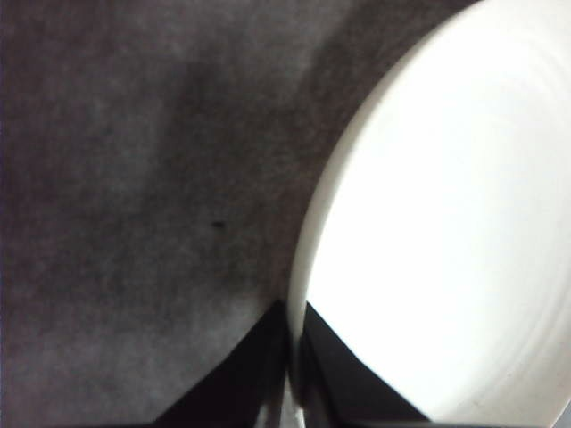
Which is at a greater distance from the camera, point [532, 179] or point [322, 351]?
Point [532, 179], I'd say.
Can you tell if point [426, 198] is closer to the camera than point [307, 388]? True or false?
False.
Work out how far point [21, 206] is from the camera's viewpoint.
About 0.094 m from the camera.
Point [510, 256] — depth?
It's about 0.181 m away.
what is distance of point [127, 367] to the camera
It's roughly 0.119 m from the lens.
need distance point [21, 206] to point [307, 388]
Best guess: 0.079 m.
